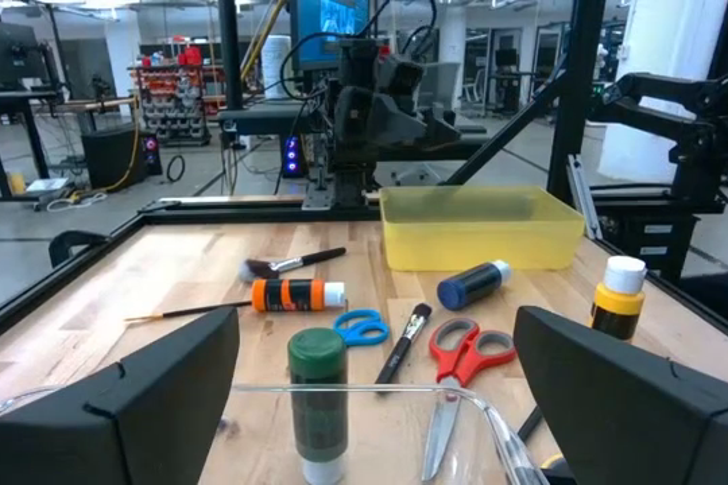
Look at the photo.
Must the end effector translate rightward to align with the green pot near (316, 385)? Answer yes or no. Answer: No
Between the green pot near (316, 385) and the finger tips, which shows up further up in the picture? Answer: The finger tips are further up in the picture.
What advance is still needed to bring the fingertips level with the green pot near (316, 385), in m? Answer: 0.106 m along the approach axis.
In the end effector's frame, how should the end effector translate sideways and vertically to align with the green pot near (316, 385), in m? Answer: It's 0.024 m to the left and 0.101 m down in the gripper's frame.
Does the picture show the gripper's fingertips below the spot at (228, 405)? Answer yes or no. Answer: No.
